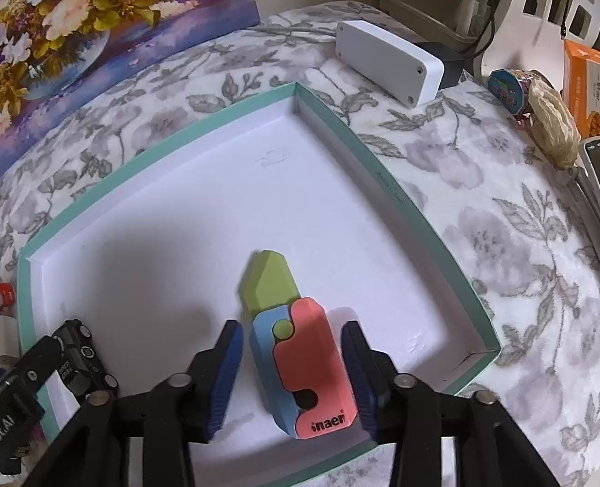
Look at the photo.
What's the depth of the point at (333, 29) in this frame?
It's 289 mm away.
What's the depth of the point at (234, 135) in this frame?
It's 211 mm away.
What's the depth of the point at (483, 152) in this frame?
It's 198 mm away.
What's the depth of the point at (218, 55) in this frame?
It's 280 mm away.
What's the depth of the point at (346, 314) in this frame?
It's 155 mm away.
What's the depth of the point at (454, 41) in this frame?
It's 283 mm away.
